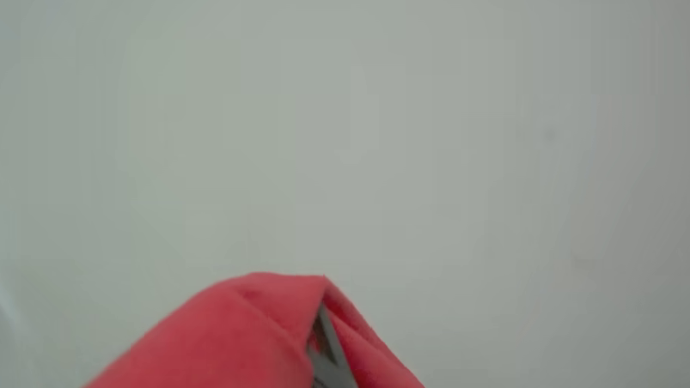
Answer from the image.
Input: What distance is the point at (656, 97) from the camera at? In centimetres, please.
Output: 49.9 centimetres
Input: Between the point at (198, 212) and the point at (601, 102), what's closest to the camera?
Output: The point at (601, 102)
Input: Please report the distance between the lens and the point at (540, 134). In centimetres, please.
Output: 53.1 centimetres
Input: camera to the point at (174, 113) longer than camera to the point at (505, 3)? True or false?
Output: True
